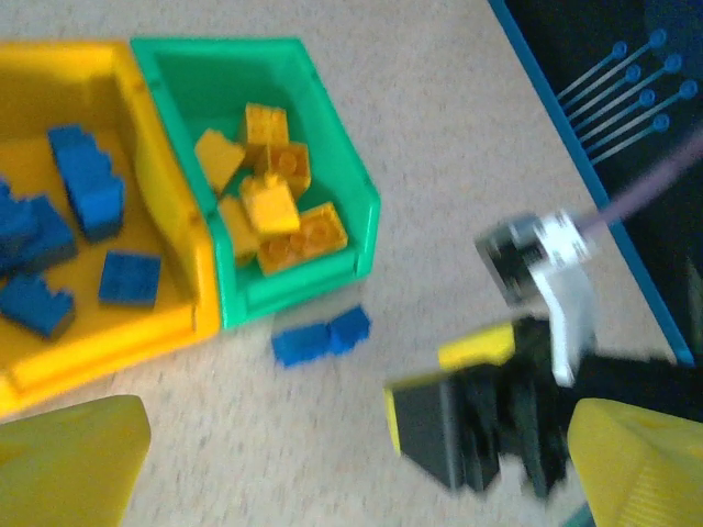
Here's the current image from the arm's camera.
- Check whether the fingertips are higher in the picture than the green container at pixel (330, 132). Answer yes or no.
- No.
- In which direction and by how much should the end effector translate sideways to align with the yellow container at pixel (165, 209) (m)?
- Left by 0.113 m.
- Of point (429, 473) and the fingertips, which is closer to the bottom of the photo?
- Point (429, 473).
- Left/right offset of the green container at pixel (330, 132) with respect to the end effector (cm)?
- Left by 2.1 cm.
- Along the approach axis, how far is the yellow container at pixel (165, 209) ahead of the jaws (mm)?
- 167 mm.
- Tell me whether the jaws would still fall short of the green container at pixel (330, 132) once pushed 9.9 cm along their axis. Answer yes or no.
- Yes.
